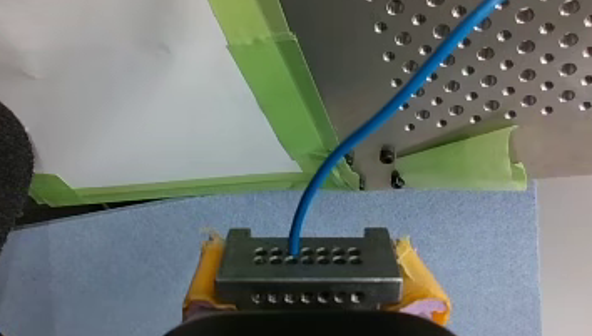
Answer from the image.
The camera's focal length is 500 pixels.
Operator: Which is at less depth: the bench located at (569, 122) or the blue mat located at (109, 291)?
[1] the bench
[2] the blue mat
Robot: 1
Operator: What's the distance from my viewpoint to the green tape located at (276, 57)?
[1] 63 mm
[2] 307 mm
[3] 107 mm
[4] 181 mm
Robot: 2
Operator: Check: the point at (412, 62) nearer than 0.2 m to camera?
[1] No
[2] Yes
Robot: 1
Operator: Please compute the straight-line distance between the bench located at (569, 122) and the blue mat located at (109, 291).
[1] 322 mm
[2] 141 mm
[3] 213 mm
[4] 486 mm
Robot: 4
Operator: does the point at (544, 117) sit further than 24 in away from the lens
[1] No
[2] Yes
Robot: 1
